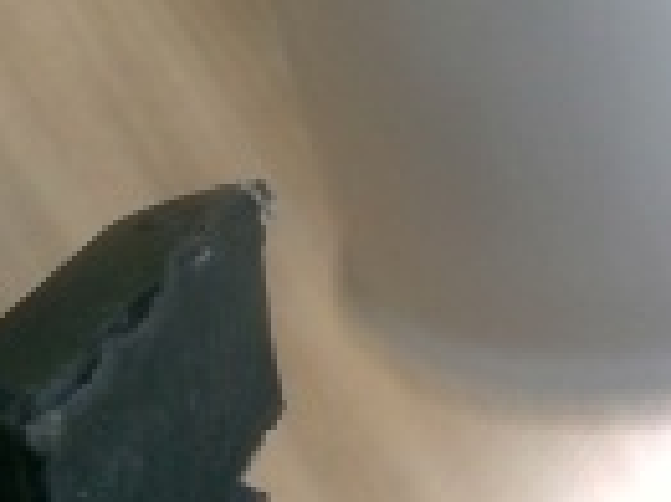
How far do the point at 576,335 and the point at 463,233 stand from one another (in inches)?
0.57

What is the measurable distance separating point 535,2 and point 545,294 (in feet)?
0.094

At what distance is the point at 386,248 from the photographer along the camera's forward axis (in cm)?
11.8

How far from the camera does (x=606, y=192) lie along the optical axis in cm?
9.7

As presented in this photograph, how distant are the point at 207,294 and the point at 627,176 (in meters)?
0.037

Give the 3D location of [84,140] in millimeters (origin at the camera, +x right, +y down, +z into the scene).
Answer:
(-37, -18, 188)

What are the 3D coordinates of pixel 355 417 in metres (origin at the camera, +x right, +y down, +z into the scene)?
(0.004, 0.027, 0.189)

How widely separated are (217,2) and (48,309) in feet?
0.517

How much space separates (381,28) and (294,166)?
0.114 metres

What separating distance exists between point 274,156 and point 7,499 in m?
0.147

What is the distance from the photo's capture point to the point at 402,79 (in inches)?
4.05

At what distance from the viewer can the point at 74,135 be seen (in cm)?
18.8

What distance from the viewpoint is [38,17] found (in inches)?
7.74

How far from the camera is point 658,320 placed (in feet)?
0.330

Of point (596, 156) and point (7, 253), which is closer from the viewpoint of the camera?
point (596, 156)

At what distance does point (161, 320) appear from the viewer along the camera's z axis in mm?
80

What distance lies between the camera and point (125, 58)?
204 millimetres

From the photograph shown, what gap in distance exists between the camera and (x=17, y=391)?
70mm

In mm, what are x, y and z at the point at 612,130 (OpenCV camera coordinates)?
(24, -10, 94)
